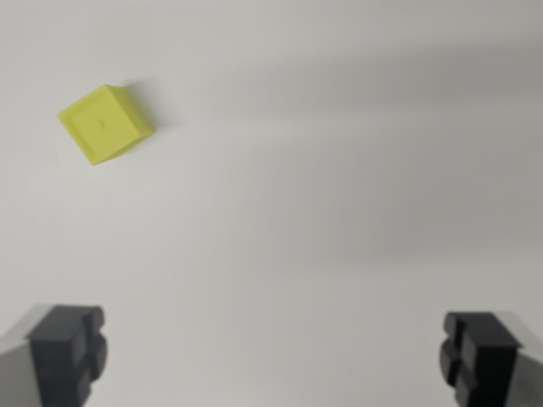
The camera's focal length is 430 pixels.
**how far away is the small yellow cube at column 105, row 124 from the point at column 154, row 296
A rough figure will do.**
Estimated: 20 cm.

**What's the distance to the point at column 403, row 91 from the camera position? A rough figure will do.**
Approximately 44 cm.

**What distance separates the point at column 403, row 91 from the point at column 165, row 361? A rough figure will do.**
I'd say 40 cm.

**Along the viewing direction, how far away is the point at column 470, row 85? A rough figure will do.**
Looks like 44 cm.

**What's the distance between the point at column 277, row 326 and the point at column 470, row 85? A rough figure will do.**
~33 cm

